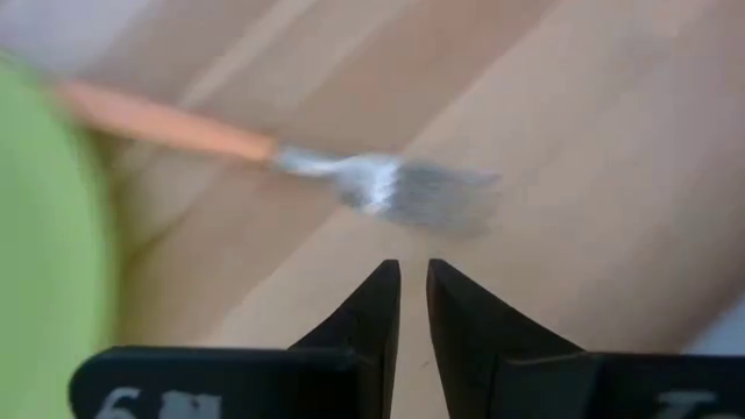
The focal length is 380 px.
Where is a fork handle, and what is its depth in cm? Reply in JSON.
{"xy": [114, 112], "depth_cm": 18.1}
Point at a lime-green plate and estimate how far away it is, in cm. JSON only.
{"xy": [58, 278], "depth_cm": 17.3}
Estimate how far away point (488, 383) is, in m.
0.061
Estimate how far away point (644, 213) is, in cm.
15.5
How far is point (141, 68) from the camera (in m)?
0.186
